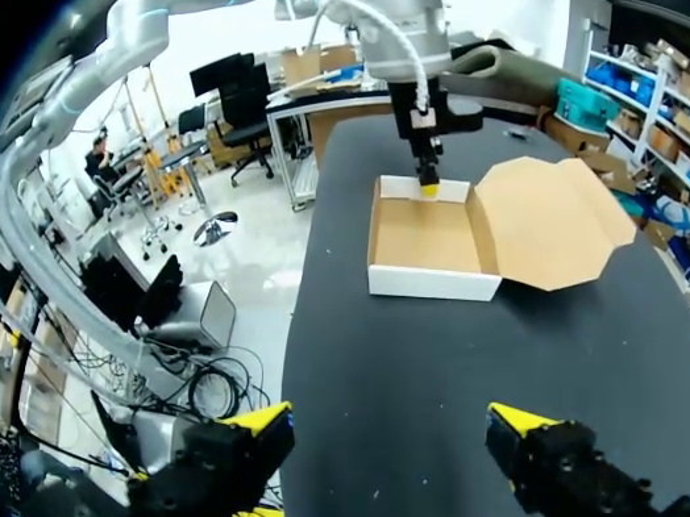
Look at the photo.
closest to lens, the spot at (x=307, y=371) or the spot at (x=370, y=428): spot at (x=370, y=428)
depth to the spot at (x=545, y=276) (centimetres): 23.5
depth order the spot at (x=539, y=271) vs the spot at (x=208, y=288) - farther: spot at (x=208, y=288)
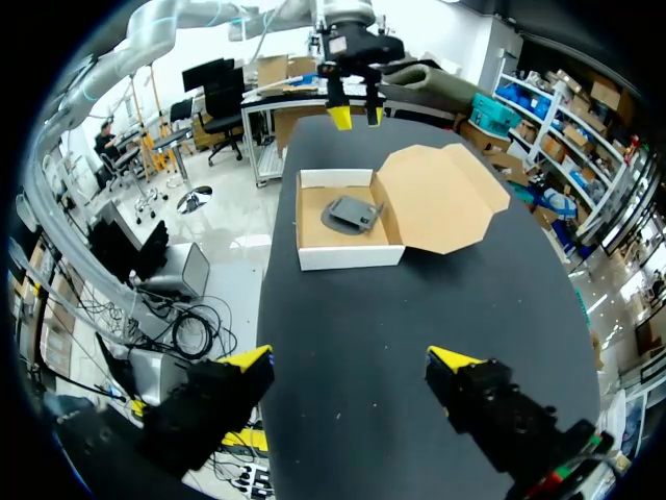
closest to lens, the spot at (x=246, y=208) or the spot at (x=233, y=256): spot at (x=233, y=256)
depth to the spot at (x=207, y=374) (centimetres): 6.5
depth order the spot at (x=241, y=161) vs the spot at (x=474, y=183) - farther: spot at (x=241, y=161)
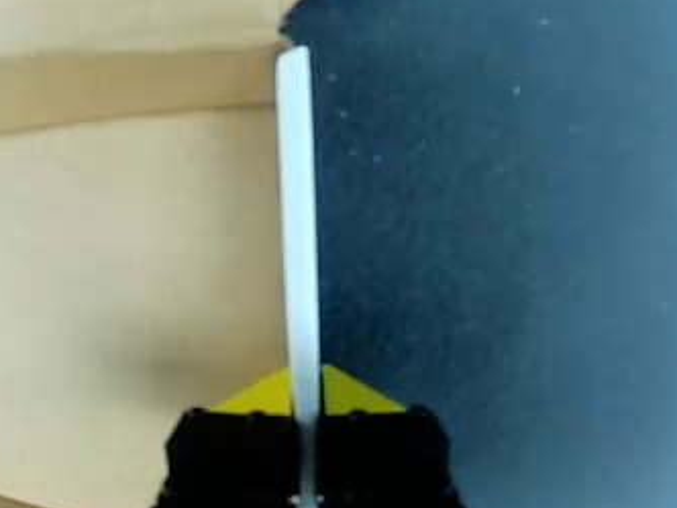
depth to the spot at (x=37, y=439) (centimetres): 10.5
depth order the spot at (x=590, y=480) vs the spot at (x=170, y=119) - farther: spot at (x=590, y=480)
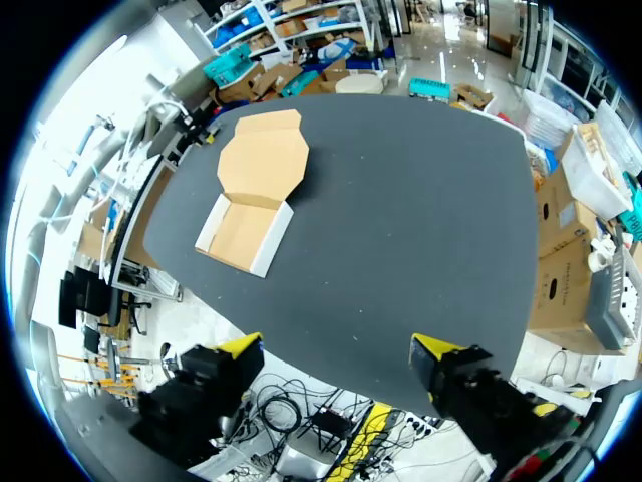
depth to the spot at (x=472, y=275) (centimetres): 28.4
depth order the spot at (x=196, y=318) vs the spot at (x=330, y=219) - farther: spot at (x=196, y=318)
